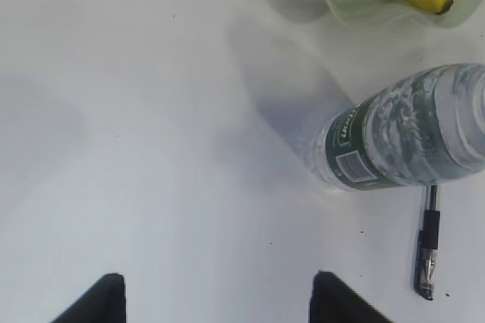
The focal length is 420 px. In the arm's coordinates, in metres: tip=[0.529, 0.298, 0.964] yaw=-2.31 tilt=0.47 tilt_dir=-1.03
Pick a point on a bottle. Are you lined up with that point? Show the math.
Bottle: pixel (417, 133)
Going straight down, the gripper lands at: (176, 257)
Offset right in the picture ≈ 0.108 m
Offset up in the picture ≈ 0.069 m
Picture right, in the arm's axes = (cos(yaw), sin(yaw)) = (cos(-2.31), sin(-2.31)) = (-0.674, -0.739)
Picture up, in the arm's axes = (-sin(yaw), cos(yaw)) = (0.739, -0.674)
Move = offset right × picture right + offset up × picture up = 0.108 × (-0.674, -0.739) + 0.069 × (0.739, -0.674) = (-0.022, -0.126) m
New position = tip + move = (0.529, 0.298) + (-0.022, -0.126) = (0.507, 0.172) m
Distance to move = √((-0.022)² + (-0.126)²) = 0.128 m
Lined up (within 0.02 m)? 0.128 ≥ 0.02, so no
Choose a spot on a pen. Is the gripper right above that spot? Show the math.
Pen: pixel (428, 236)
Going straight down, the gripper lands at: (176, 257)
Offset right in the picture ≈ 0.193 m
Offset up in the picture ≈ 0.017 m
Picture right, in the arm's axes = (cos(yaw), sin(yaw)) = (cos(-2.31), sin(-2.31)) = (-0.674, -0.739)
Picture up, in the arm's axes = (-sin(yaw), cos(yaw)) = (0.739, -0.674)
Move = offset right × picture right + offset up × picture up = 0.193 × (-0.674, -0.739) + 0.017 × (0.739, -0.674) = (-0.118, -0.154) m
New position = tip + move = (0.529, 0.298) + (-0.118, -0.154) = (0.411, 0.144) m
Distance to move = √((-0.118)² + (-0.154)²) = 0.194 m
Lined up (within 0.02 m)? 0.194 ≥ 0.02, so no
